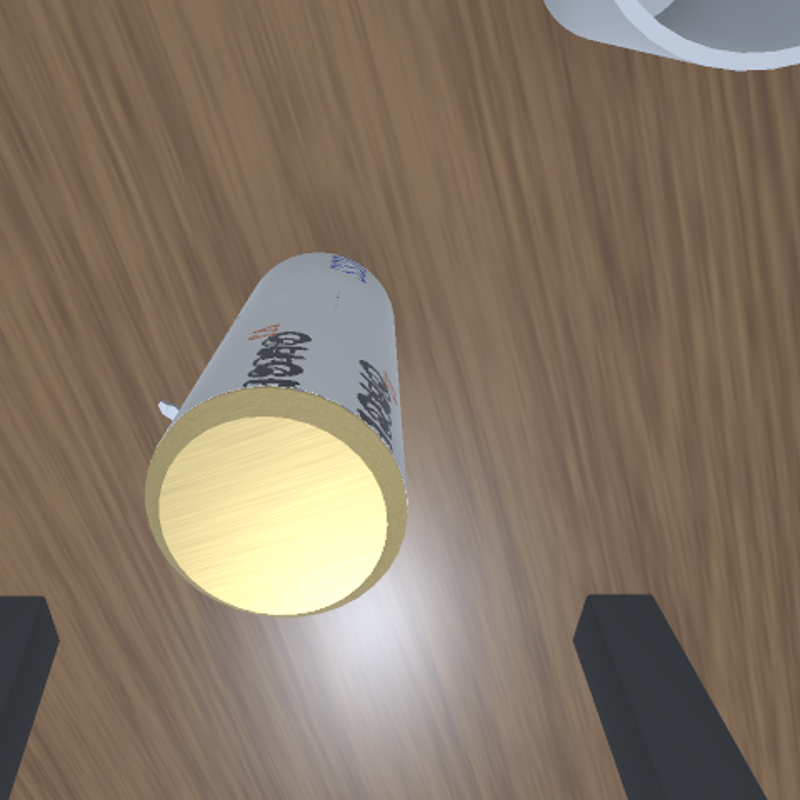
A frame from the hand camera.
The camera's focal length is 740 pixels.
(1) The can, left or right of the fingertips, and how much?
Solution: Relative to the jaws, the side-to-side position of the can is 0.004 m to the left.
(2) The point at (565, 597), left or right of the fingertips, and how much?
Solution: Relative to the jaws, the side-to-side position of the point at (565, 597) is 0.107 m to the right.
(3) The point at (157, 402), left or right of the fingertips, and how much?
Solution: Relative to the jaws, the side-to-side position of the point at (157, 402) is 0.058 m to the left.
